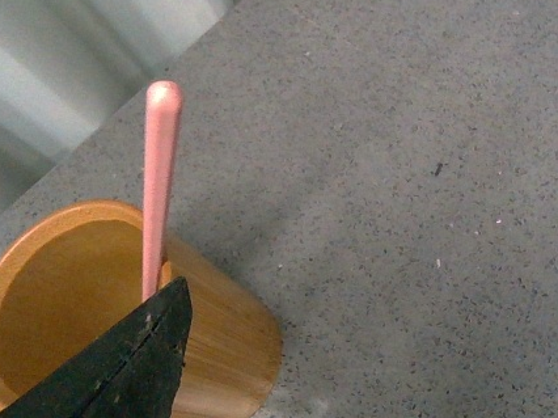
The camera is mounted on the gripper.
If the picture stays fixed, which way must the frame move to put the cup at (66, 279) in the centre, right or left?
Answer:
left
If a point cloud filter discards everything nearer than a cutoff distance, which of the cup at (66, 279) or the salmon-pink chopstick at (164, 101) could survive while the other is cut?
Answer:
the cup
Which gripper side, right or left, should face the cup at (66, 279) for a sideways push, as the camera sees it?
Answer:
left
With scissors working up from the picture's bottom, which of the cup at (66, 279) or the salmon-pink chopstick at (164, 101) do they reach first?
Answer:
the cup
If someone said the cup at (66, 279) is farther from the camera than the salmon-pink chopstick at (164, 101), would they be wrong or right?
Answer:
right
